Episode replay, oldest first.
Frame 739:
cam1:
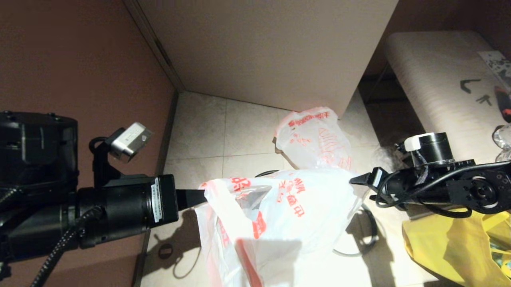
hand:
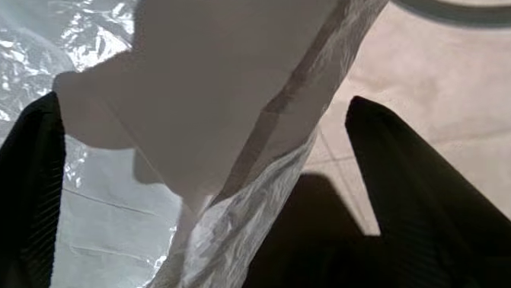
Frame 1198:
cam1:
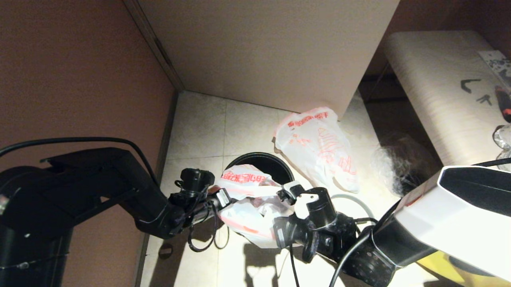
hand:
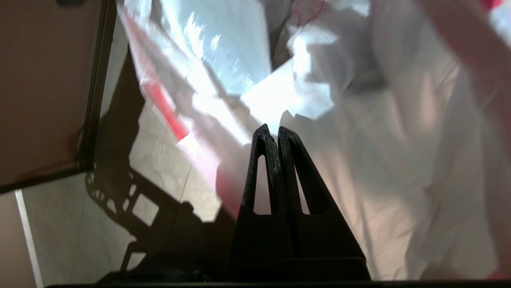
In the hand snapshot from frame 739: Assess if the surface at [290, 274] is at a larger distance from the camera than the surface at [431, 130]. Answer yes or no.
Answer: yes
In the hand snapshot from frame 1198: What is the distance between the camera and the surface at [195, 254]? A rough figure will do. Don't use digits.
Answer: five hundred seventy-six millimetres
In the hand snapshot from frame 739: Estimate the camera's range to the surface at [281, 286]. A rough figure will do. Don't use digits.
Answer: six hundred ninety-two millimetres
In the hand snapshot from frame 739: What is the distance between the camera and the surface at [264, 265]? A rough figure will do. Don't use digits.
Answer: seven hundred thirty-three millimetres
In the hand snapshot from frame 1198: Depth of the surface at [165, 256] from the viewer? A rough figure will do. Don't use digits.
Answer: five hundred seventy-one millimetres
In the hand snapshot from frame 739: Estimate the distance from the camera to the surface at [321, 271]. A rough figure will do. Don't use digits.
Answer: six hundred seventy millimetres
